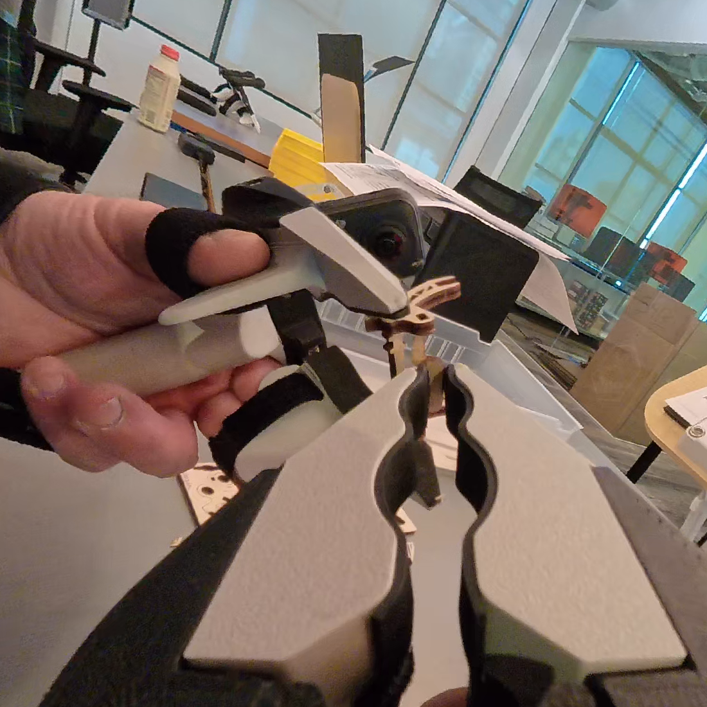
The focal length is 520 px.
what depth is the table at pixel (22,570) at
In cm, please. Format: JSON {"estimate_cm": 26.6}
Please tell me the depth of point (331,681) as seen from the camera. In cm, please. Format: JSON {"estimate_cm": 6.4}
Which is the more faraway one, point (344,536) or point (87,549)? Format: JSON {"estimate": "point (87,549)"}
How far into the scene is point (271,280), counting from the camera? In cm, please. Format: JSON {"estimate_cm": 16.1}
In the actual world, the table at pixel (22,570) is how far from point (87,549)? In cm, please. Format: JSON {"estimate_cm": 2.9}
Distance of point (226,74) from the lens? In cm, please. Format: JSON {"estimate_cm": 218.1}
